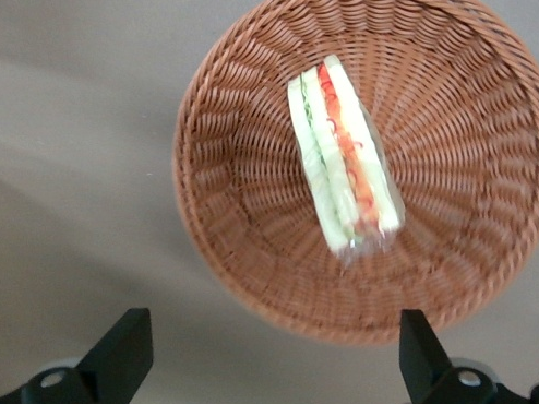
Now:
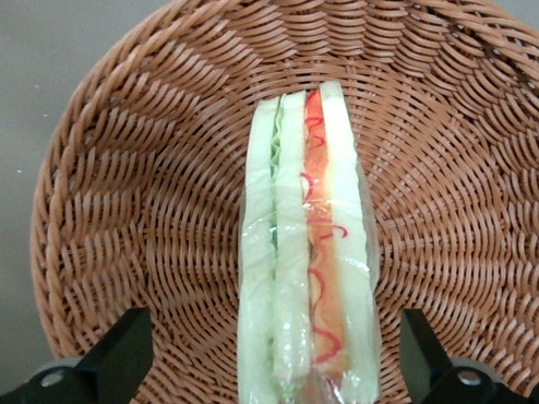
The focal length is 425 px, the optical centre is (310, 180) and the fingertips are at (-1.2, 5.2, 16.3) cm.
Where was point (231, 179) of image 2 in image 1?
[285, 138]
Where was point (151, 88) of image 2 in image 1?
[220, 95]
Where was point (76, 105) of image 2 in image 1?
[183, 118]
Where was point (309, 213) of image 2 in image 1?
[338, 140]
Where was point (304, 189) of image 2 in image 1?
[331, 127]
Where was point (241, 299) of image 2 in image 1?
[314, 196]
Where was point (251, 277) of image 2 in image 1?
[315, 184]
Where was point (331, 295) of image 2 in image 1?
[361, 179]
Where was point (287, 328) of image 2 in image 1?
[341, 200]
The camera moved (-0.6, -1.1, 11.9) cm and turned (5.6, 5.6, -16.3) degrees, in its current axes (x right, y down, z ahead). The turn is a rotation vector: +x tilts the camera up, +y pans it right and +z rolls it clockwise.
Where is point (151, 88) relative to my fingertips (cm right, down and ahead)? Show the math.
Same point in image 1: (220, 95)
Lens distortion: small
Corrected for the turn = (220, 95) rotated by (-5.6, -5.6, 16.3) degrees = (200, 108)
Disparity in x = 200 - 151 = 49 px
Pixels from centre = 200 - 310 = -110 px
Depth = (focal length * move right - pixels from centre * move ahead) / disparity = (425 * (-0.6) - (-110) * 11.9) / 49 = (-255 - (-1309)) / 49 = 1054 / 49 = 21.5 cm
Right of the camera = (x - centre x) * depth / focal length = (151 - 310) * 21.5 / 425 = -8.0 cm
Down from the camera = (y - centre y) * depth / focal length = (88 - 180) * 21.5 / 425 = -4.7 cm
From the fingertips = (right, down, depth) - fingertips = (-8.0, -4.7, 21.5) - (-1.2, 5.2, 16.3) = (-6.8, -9.9, 5.2) cm
Would closing now pinch that exact spot? no
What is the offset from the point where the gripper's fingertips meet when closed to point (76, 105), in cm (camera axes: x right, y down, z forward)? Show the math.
Same point in image 1: (183, 118)
Lens distortion: small
Corrected for the turn = (183, 118) rotated by (-5.6, -5.6, 16.3) degrees = (156, 119)
Disparity in x = 156 - 76 = 80 px
Pixels from centre = 156 - 310 = -154 px
Depth = (focal length * move right - pixels from centre * move ahead) / disparity = (425 * (-0.6) - (-154) * 11.9) / 80 = (-255 - (-1832.6)) / 80 = 1577.6 / 80 = 19.7 cm
Right of the camera = (x - centre x) * depth / focal length = (76 - 310) * 19.7 / 425 = -10.8 cm
Down from the camera = (y - centre y) * depth / focal length = (105 - 180) * 19.7 / 425 = -3.5 cm
From the fingertips = (right, down, depth) - fingertips = (-10.8, -3.5, 19.7) - (-1.2, 5.2, 16.3) = (-9.6, -8.7, 3.4) cm
Would closing now pinch that exact spot? no
